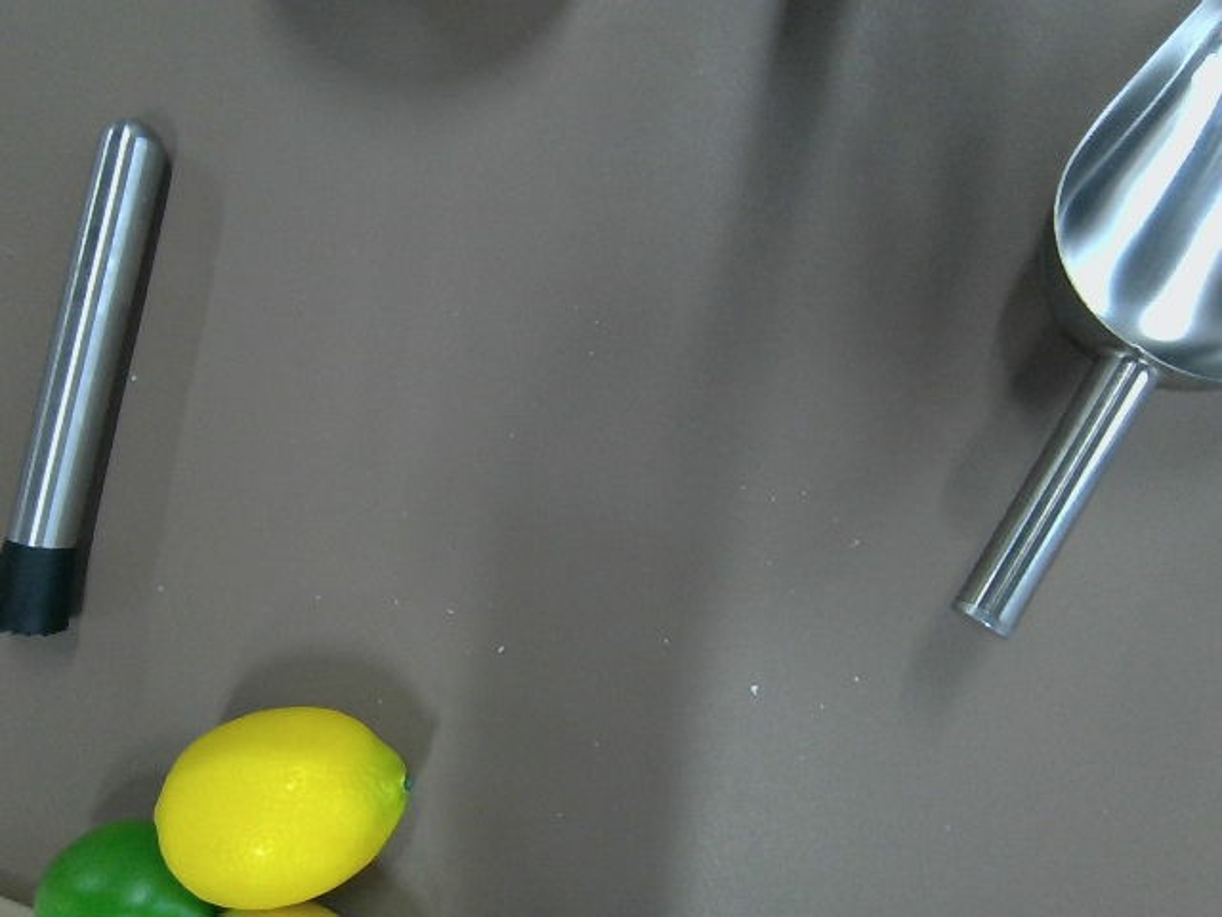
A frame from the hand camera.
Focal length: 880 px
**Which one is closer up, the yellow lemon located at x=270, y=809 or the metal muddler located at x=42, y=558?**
The yellow lemon is closer.

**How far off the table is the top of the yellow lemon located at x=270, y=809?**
It reaches 6.1 centimeters.

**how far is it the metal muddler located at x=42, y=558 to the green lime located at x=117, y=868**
It's about 12.1 centimeters.

